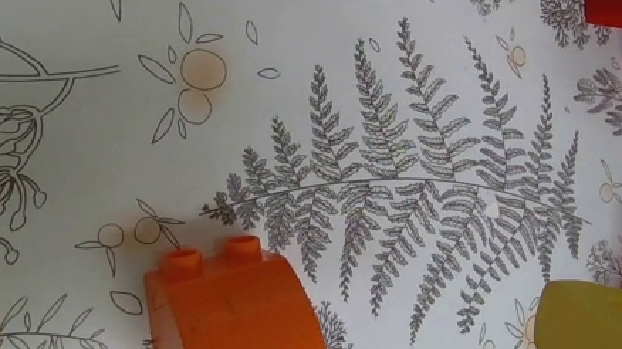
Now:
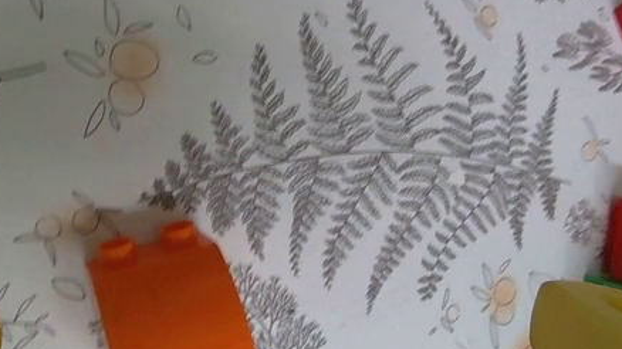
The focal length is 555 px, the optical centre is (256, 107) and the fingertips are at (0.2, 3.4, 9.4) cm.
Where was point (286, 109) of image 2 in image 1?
[341, 131]
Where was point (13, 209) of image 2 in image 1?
[77, 213]
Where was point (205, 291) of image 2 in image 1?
[279, 305]
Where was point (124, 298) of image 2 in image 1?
[197, 309]
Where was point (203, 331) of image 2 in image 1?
[281, 346]
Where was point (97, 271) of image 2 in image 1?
[160, 283]
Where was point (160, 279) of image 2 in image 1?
[233, 290]
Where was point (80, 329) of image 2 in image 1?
[134, 348]
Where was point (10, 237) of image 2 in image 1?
[72, 243]
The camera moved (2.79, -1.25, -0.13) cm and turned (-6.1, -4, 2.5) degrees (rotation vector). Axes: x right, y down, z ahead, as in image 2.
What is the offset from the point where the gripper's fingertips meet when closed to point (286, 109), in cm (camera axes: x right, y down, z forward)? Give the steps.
Same point in image 1: (341, 131)
Lens distortion: small
With the camera's turn undone = (341, 131) rotated by (6.1, 4, -2.5) degrees = (381, 67)
Disparity in x = 381 - 286 = 95 px
Pixels from centre = 381 - 256 = 125 px
Depth = (focal length × move right - pixels from centre × move ahead) / disparity = (555 × 2.79 - 125 × (-0.13)) / 95 = (1548.45 - (-16.25)) / 95 = 1564.7 / 95 = 16.5 cm
Right of the camera = (x - centre x) × depth / focal length = (286 - 256) × 16.5 / 555 = 0.9 cm
Down from the camera = (y - centre y) × depth / focal length = (109 - 107) × 16.5 / 555 = 0.1 cm
From the fingertips = (right, down, depth) - fingertips = (0.9, 0.1, 16.5) - (0.2, 3.4, 9.4) = (0.7, -3.3, 7.1) cm
Between the fingers? no
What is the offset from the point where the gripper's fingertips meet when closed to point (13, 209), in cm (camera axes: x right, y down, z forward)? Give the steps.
Same point in image 1: (77, 213)
Lens distortion: small
With the camera's turn undone = (77, 213) rotated by (6.1, 4, -2.5) degrees = (125, 158)
Disparity in x = 125 - 13 = 112 px
Pixels from centre = 125 - 256 = -131 px
Depth = (focal length × move right - pixels from centre × move ahead) / disparity = (555 × 2.79 - (-131) × (-0.13)) / 112 = (1548.45 - 17.03) / 112 = 1531.42 / 112 = 13.7 cm
Right of the camera = (x - centre x) × depth / focal length = (13 - 256) × 13.7 / 555 = -6.0 cm
Down from the camera = (y - centre y) × depth / focal length = (209 - 107) × 13.7 / 555 = 2.5 cm
From the fingertips = (right, down, depth) - fingertips = (-6.0, 2.5, 13.7) - (0.2, 3.4, 9.4) = (-6.2, -0.9, 4.3) cm
Between the fingers? no
